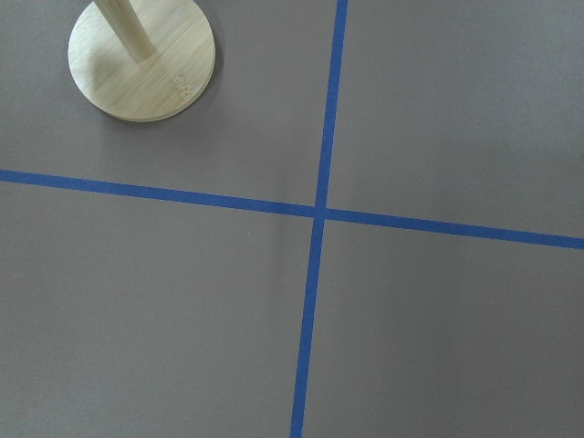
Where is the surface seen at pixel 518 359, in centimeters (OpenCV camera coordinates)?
(19.8, 12.0, 37.0)

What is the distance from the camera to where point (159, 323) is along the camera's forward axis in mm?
364

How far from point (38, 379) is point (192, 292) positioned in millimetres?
146

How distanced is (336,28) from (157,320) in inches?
12.19

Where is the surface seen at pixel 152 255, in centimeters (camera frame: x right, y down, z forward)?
(-12.2, 2.9, 37.0)

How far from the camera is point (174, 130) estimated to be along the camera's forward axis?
382mm

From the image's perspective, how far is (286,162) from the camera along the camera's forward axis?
38.2 centimetres

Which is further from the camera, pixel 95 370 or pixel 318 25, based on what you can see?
pixel 318 25

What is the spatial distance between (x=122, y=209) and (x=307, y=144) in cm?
17.4

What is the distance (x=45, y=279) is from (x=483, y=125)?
41.3cm

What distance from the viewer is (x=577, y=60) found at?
40.0 centimetres

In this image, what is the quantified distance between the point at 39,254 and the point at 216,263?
153mm

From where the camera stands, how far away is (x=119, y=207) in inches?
14.69

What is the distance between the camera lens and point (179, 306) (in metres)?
0.366

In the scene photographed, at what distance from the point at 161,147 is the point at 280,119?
109 mm

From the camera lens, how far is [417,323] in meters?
0.371

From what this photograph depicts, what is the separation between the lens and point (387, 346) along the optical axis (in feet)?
1.209

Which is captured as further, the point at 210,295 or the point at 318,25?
the point at 318,25

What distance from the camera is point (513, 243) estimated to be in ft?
1.247

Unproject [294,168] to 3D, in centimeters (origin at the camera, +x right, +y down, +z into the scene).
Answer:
(0.2, -4.8, 38.1)

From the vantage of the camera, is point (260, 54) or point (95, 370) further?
point (260, 54)
